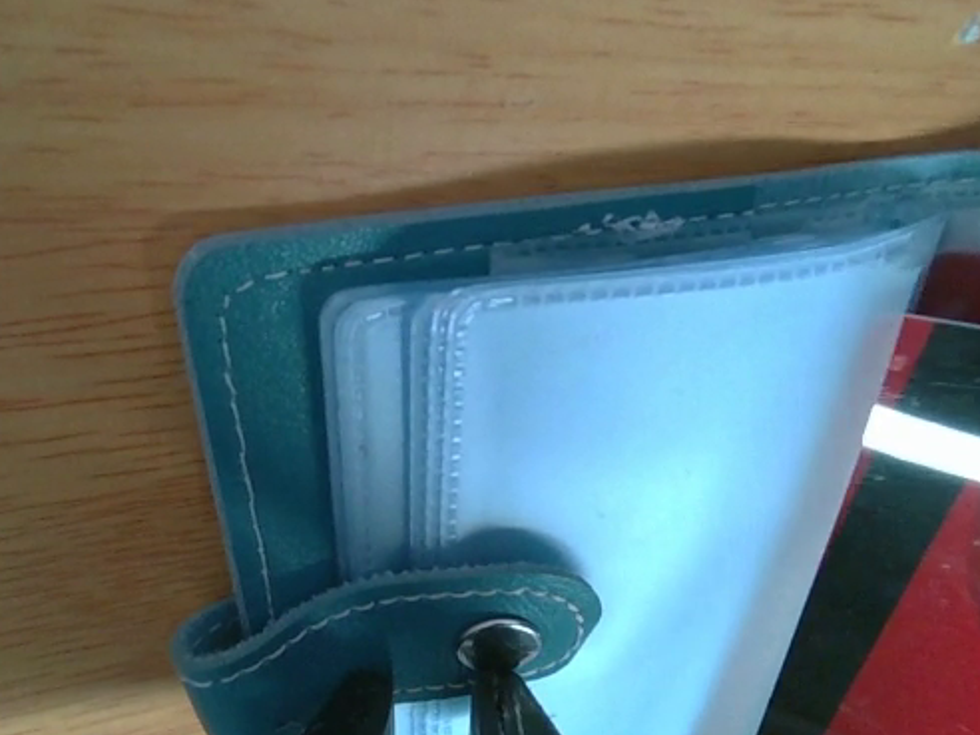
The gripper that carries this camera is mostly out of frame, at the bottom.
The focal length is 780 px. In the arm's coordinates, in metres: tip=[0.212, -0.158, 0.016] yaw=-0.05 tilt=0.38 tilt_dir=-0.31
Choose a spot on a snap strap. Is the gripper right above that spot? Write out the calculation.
Snap strap: at (261, 686)
Going straight down, the gripper lands at: (431, 712)
Gap right in the picture ≈ -0.019 m
Gap up in the picture ≈ 0.011 m
Picture right, in the arm's axes = (cos(yaw), sin(yaw)) = (cos(-0.05), sin(-0.05)) = (0.999, -0.050)
Picture up, in the arm's axes = (-sin(yaw), cos(yaw)) = (0.050, 0.999)
Move = gap right * picture right + gap up * picture up = -0.019 * (0.999, -0.050) + 0.011 * (0.050, 0.999) = (-0.018, 0.012) m
New position = tip + move = (0.212, -0.158) + (-0.018, 0.012) = (0.194, -0.146) m
Distance to move = sqrt((-0.018)^2 + 0.012^2) = 0.022 m
Lined up (within 0.02 m)? 0.022 >= 0.02, so no
